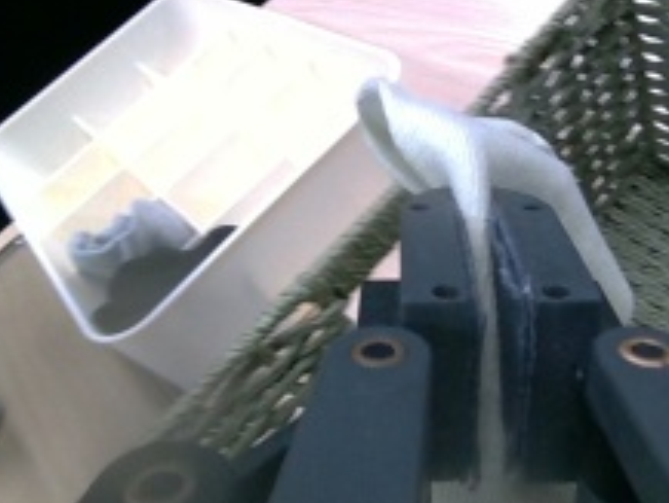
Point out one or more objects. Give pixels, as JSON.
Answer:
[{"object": "cloth", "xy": [457, 149]}]

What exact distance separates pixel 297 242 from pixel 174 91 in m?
0.234

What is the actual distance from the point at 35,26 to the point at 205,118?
3.108 ft

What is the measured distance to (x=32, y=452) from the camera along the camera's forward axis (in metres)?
0.400

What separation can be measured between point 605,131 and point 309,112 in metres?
0.235

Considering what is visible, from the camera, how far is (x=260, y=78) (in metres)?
0.477

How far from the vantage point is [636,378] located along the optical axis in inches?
2.59

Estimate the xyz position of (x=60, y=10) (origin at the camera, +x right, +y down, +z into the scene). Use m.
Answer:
(-0.497, -0.441, 1.253)

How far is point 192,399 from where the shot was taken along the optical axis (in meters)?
0.204

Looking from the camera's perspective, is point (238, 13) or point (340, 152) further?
point (238, 13)

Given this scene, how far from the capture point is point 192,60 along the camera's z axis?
0.506 meters

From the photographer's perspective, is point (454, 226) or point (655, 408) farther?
point (454, 226)

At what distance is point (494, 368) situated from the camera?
87 mm

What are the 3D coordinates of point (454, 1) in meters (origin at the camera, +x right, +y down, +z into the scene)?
(0.090, -0.187, 0.483)

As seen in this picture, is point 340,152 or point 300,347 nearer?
point 300,347

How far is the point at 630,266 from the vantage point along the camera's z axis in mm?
283

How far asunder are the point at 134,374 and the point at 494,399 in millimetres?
340

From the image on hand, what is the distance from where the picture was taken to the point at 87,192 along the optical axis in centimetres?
46.8
